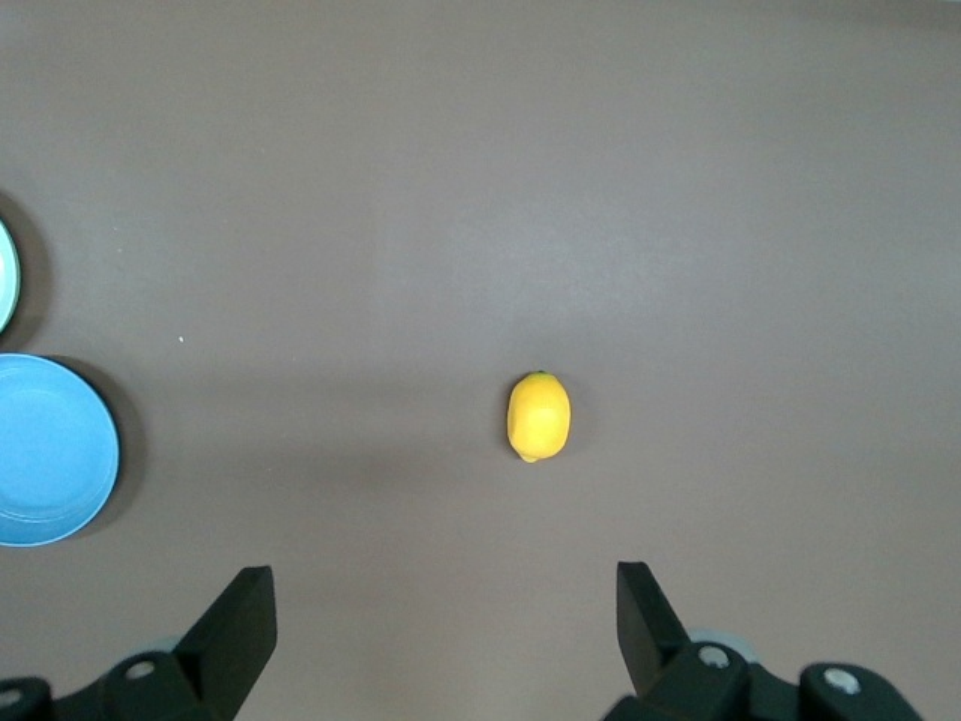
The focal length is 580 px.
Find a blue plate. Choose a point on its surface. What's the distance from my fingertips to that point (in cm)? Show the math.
Where the fingertips would meet: at (446, 574), depth ≈ 16.4 cm
Blue plate: at (57, 431), depth ≈ 59.6 cm
Ahead = object depth − fingertip depth = 59.6 − 16.4 = 43.2 cm
Right of the fingertips ≈ -43.1 cm
Down from the fingertips ≈ 1.2 cm
Distance = √(ahead² + right² + down²) = √(43.2² + (-43.1)² + 1.2²) = 61.0 cm
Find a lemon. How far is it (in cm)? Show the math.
Position in the image: (538, 409)
Opposite edges: (539, 371), (539, 458)
Size in the image = 458 − 371 = 87 px
Real size ≈ 8.6 cm
Depth = focal length × real size / size in the image = 580 × 8.6 / 87 = 57.3 cm
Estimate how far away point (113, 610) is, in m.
0.624
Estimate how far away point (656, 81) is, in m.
0.593
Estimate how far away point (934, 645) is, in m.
0.657
